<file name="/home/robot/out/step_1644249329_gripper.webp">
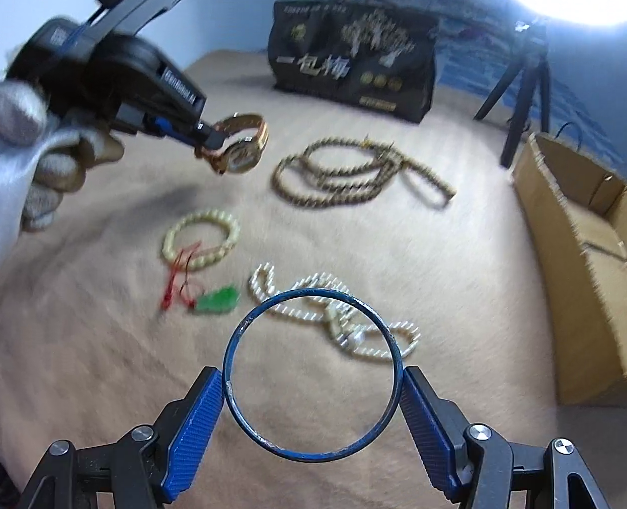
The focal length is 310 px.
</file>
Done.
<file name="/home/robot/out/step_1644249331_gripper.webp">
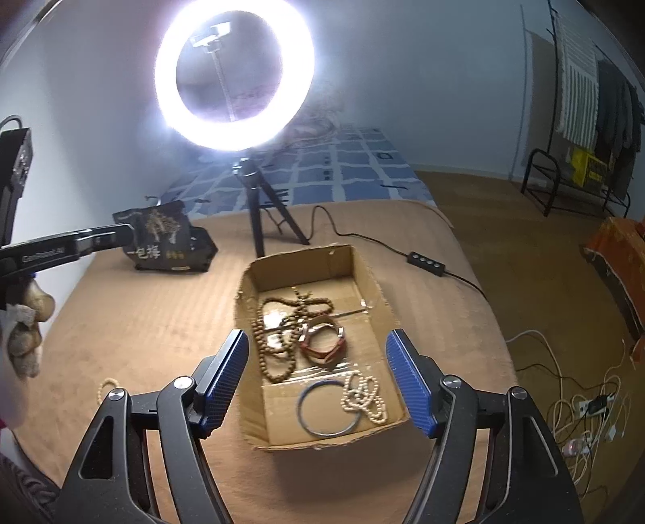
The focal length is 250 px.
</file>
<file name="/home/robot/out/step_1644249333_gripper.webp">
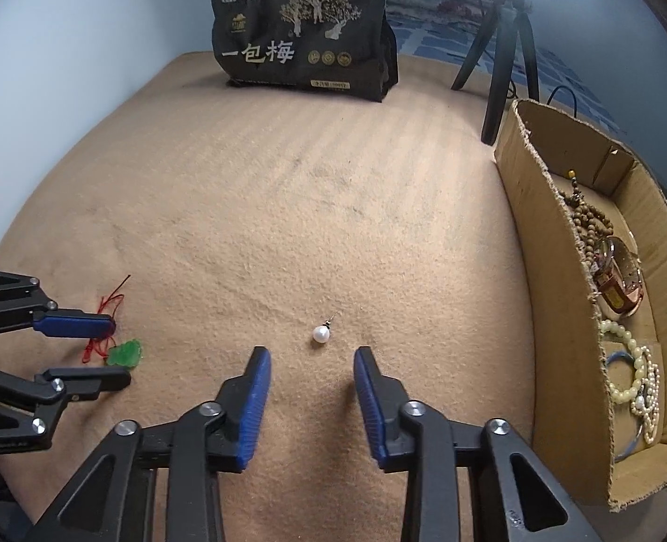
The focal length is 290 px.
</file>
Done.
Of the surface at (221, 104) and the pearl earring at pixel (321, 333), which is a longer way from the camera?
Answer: The surface at (221, 104)
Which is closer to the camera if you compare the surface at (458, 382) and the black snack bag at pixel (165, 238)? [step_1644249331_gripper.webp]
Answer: The surface at (458, 382)
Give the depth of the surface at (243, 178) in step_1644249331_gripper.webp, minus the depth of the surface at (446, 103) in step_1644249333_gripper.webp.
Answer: 9.4 centimeters
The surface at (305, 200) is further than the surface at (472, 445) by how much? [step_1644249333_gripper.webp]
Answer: 12.7 centimeters
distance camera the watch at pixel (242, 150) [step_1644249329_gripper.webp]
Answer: 22.2 centimeters
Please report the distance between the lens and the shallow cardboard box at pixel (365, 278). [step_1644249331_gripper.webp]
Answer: 33.3 centimeters
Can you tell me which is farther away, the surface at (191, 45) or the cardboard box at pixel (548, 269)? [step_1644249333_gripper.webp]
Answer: The surface at (191, 45)
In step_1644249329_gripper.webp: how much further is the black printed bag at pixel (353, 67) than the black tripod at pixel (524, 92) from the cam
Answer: 7.8 centimeters
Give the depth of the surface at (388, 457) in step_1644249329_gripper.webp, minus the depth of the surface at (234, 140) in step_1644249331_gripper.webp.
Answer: -18.5 centimeters
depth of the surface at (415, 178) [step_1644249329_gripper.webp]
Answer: 27.4 centimeters
